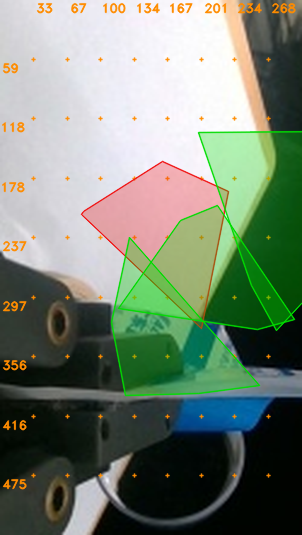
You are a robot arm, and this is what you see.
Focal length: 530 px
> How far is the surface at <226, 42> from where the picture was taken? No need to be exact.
roughly 522 mm
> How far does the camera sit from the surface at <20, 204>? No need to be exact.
roughly 345 mm
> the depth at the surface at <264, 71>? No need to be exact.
roughly 1975 mm
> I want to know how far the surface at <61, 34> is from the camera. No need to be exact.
roughly 351 mm
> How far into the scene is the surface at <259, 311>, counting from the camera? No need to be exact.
roughly 1426 mm
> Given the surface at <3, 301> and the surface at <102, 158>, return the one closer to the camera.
the surface at <3, 301>
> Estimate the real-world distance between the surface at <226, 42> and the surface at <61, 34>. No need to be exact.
roughly 220 mm
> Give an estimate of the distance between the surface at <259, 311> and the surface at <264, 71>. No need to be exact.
roughly 975 mm
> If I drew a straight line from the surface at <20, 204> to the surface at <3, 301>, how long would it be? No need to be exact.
roughly 291 mm
